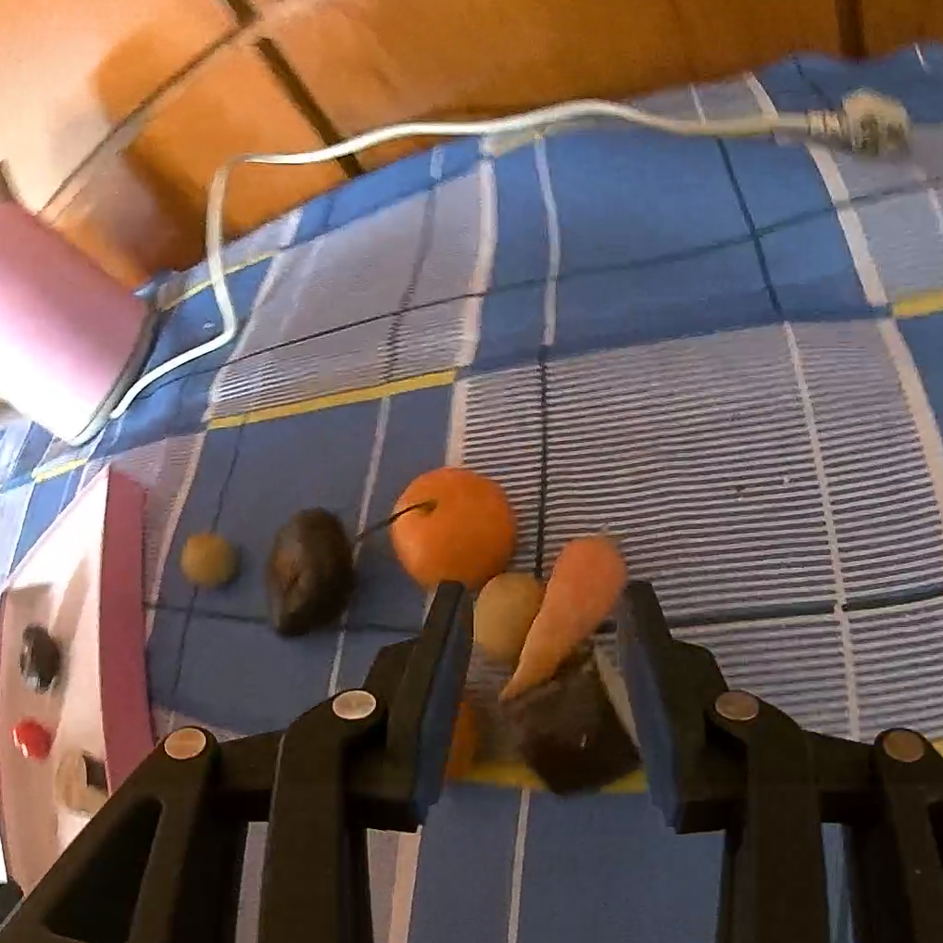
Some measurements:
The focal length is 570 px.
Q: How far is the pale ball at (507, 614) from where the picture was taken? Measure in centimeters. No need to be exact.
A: Estimated at 16 centimeters.
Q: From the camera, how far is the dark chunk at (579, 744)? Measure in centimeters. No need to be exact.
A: Roughly 12 centimeters from the viewpoint.
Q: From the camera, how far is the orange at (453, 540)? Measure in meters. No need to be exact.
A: It's roughly 0.17 meters from the lens.
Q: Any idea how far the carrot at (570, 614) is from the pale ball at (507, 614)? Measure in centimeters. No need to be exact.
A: I get 2 centimeters.
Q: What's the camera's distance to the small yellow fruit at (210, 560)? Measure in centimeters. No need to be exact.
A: It's about 22 centimeters away.
